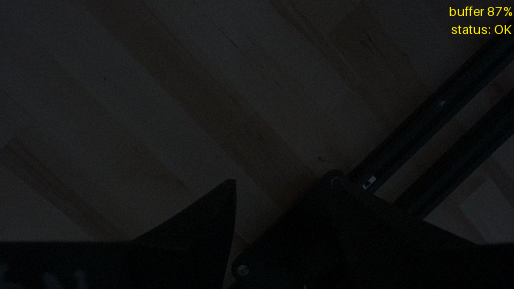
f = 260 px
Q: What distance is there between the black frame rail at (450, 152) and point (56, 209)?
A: 0.360 m
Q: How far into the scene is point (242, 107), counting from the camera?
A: 0.227 m
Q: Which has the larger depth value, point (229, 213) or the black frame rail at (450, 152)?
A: the black frame rail at (450, 152)
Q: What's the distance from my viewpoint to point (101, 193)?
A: 0.221 m
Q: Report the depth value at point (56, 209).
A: 0.218 m
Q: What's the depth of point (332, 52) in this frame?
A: 0.231 m
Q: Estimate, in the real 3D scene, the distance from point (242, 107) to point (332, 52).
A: 0.093 m
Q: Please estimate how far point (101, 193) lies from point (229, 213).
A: 0.178 m
